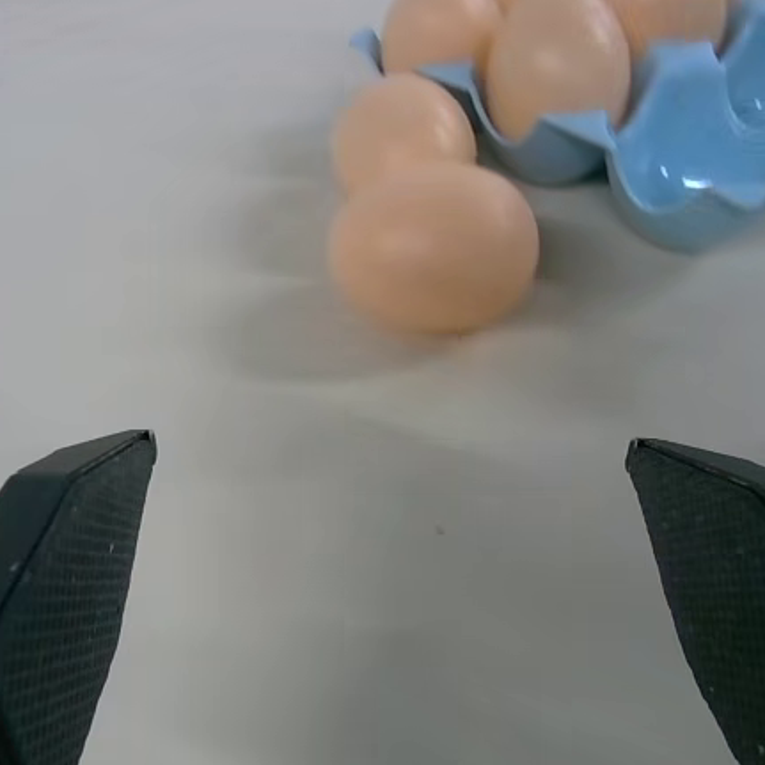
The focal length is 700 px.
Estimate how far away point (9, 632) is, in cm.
6.0
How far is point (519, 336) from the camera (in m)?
0.17
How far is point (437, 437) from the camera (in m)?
0.15
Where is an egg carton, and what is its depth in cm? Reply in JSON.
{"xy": [728, 135], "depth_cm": 18.0}
